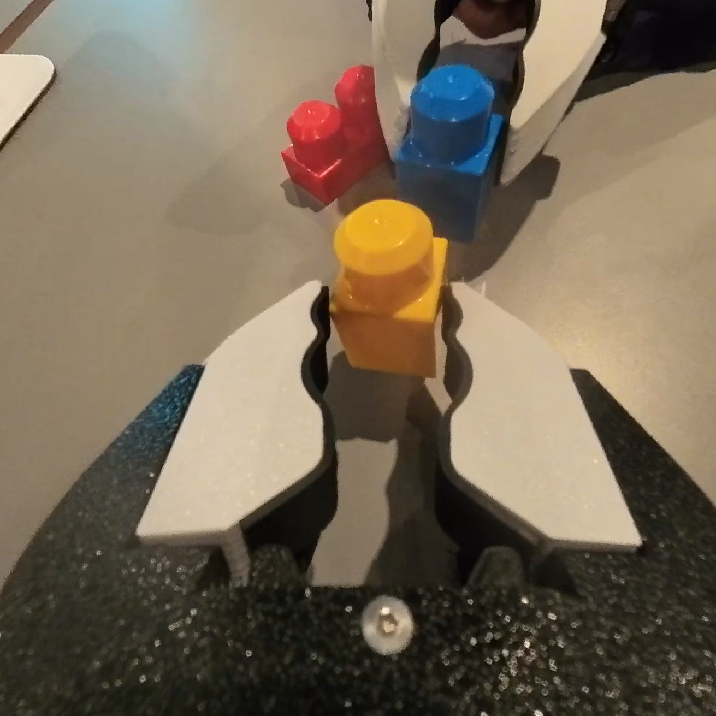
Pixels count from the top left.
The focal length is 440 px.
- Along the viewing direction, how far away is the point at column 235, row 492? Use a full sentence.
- Along the camera's viewing axis, the point at column 235, row 492 is 0.071 m out.
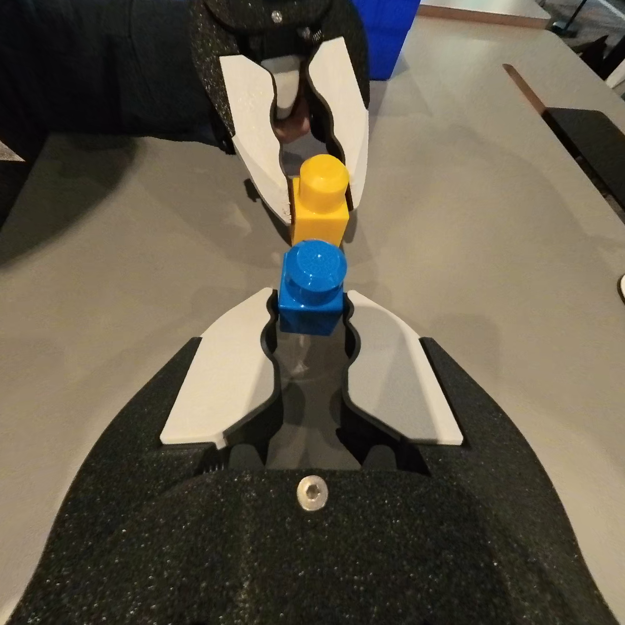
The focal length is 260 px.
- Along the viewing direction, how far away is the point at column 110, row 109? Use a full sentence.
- Along the camera's viewing axis, the point at column 110, row 109 is 0.245 m out.
